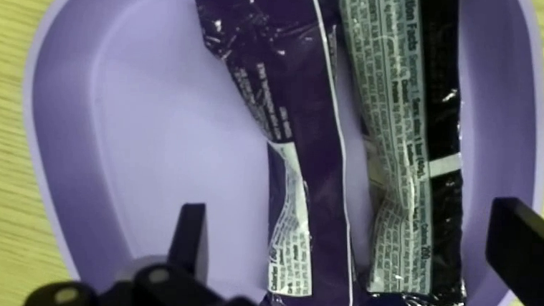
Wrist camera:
Locate a lilac tray with one point. -> (173,117)
Please report the distance between the lens and the black-wrapped bar @ (411,147). Measure in centimetres. Answer in a sentence. -> Seen from the camera, the black-wrapped bar @ (411,147) lies at a depth of 18.8 cm.
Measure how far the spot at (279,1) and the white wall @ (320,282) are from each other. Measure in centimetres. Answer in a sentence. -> This photo doesn't show any white wall.
